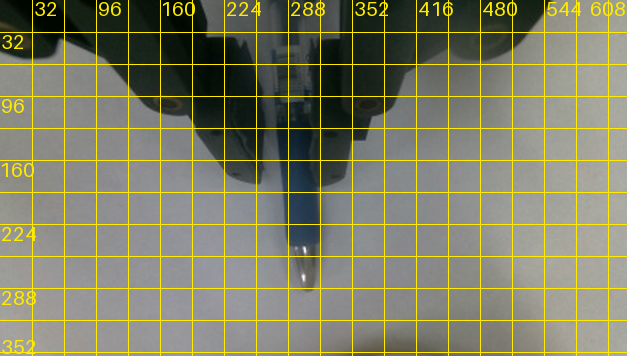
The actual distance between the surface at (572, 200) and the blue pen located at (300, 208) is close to 9.4 cm.
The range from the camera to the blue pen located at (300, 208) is 9.3 cm.
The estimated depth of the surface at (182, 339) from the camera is 11.6 cm.
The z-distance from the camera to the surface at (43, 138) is 11.1 cm.
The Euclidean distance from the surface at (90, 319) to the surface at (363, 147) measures 11.0 cm.
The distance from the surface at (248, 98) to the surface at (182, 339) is 8.9 cm.
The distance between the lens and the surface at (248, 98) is 7.9 cm.
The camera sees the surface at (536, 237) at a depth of 11.3 cm.
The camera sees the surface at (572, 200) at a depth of 11.2 cm.
